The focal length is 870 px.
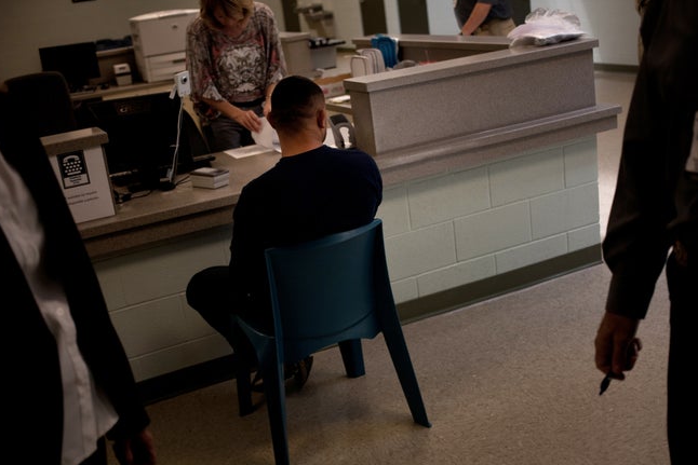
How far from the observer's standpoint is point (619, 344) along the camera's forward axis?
1421 mm

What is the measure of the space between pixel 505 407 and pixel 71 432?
1793mm

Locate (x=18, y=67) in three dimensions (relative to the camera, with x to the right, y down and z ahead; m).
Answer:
(-4.31, -2.16, 11.31)

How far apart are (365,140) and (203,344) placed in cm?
97

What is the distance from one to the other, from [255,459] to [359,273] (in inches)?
27.0

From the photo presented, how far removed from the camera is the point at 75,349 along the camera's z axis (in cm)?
125

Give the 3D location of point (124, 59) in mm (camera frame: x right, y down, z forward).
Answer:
(-1790, -1380, 6924)

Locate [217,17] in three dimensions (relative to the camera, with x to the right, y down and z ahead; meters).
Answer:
(-0.57, -0.94, 3.78)

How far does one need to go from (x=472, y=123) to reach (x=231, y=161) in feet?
3.26

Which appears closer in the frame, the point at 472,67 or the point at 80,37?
the point at 472,67

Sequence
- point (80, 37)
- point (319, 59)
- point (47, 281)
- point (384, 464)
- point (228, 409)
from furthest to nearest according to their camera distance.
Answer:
point (80, 37)
point (319, 59)
point (228, 409)
point (384, 464)
point (47, 281)

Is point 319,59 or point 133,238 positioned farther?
point 319,59

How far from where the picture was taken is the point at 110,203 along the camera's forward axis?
2910 millimetres

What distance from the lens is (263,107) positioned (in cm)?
401

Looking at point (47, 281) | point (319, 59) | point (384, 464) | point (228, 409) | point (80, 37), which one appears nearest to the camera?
point (47, 281)

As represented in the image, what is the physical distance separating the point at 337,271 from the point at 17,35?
33.1ft

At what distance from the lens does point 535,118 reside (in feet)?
11.6

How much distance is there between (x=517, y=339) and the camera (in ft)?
10.7

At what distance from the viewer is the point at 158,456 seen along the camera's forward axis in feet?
9.13

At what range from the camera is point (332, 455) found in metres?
2.64

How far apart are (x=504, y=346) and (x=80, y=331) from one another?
2.18 meters

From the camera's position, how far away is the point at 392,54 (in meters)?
4.84
